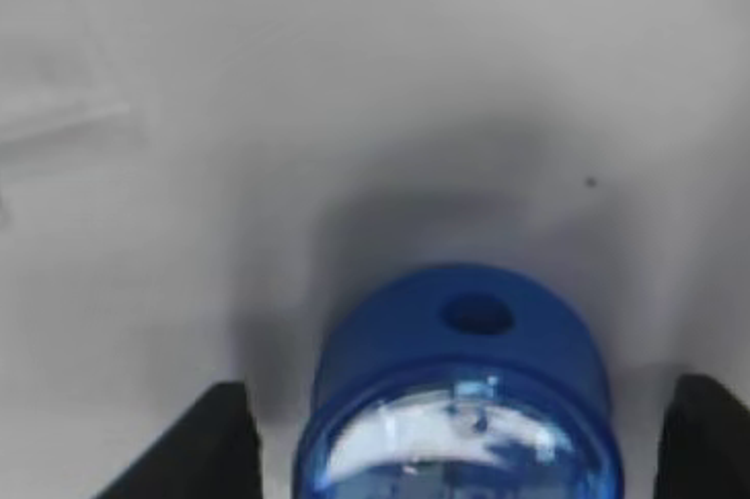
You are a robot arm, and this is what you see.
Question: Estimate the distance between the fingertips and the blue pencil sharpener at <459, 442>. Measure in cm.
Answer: 1.5 cm

